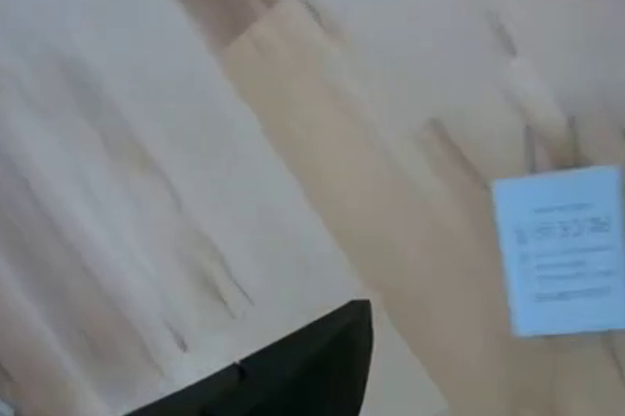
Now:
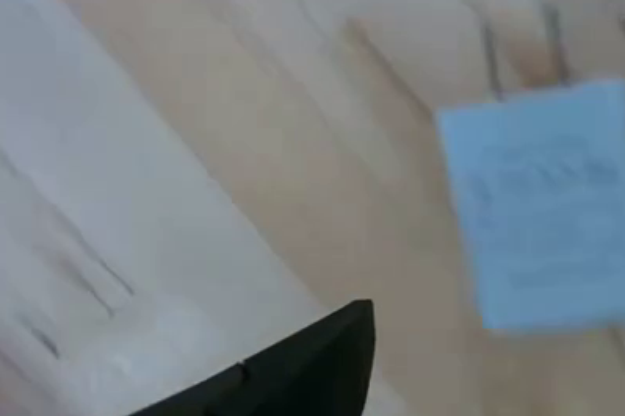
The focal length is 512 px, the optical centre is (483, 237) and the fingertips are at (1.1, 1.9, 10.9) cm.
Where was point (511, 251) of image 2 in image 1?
[538, 278]
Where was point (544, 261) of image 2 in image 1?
[560, 286]
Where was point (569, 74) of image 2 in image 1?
[582, 161]
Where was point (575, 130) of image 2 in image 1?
[584, 198]
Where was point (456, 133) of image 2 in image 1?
[504, 196]
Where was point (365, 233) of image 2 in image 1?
[430, 265]
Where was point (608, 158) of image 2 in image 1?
[607, 217]
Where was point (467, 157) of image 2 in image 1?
[510, 212]
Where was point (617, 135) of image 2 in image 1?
[613, 202]
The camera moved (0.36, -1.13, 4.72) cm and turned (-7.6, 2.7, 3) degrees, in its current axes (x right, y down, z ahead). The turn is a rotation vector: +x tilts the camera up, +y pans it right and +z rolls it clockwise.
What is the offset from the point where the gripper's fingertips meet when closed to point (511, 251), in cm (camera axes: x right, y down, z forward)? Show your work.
Match in image 1: (538, 278)
Lens distortion: small
Without the rotation = (538, 278) rotated by (7.6, -2.7, -3) degrees = (514, 208)
Shift in y = 208 - 251 = -43 px
Pixels from centre = 208 - 237 = -29 px
Depth = (focal length * move down - pixels from centre * move ahead) / shift = (512 * (-1.13) - (-29) * 4.72) / (-43) = (-578.56 - (-136.88)) / (-43) = -441.68 / (-43) = 10.3 cm
Right of the camera = (x - centre x) * depth / focal length = (511 - 483) * 10.3 / 512 = 0.6 cm
Down from the camera = (y - centre y) * depth / focal length = (251 - 237) * 10.3 / 512 = 0.3 cm
From the fingertips = (right, down, depth) - fingertips = (0.6, 0.3, 10.3) - (1.1, 1.9, 10.9) = (-0.5, -1.6, -0.6) cm
Between the fingers? maybe
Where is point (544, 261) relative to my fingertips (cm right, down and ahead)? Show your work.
Match in image 1: (560, 286)
Lens distortion: small
Without the rotation = (560, 286) rotated by (7.6, -2.7, -3) degrees = (536, 214)
Shift in y = 214 - 261 = -47 px
Pixels from centre = 214 - 237 = -23 px
Depth = (focal length * move down - pixels from centre * move ahead) / shift = (512 * (-1.13) - (-23) * 4.72) / (-47) = (-578.56 - (-108.56)) / (-47) = -470 / (-47) = 10.0 cm
Right of the camera = (x - centre x) * depth / focal length = (544 - 483) * 10.0 / 512 = 1.2 cm
Down from the camera = (y - centre y) * depth / focal length = (261 - 237) * 10.0 / 512 = 0.5 cm
From the fingertips = (right, down, depth) - fingertips = (1.2, 0.5, 10.0) - (1.1, 1.9, 10.9) = (0.1, -1.4, -0.9) cm
Between the fingers? maybe
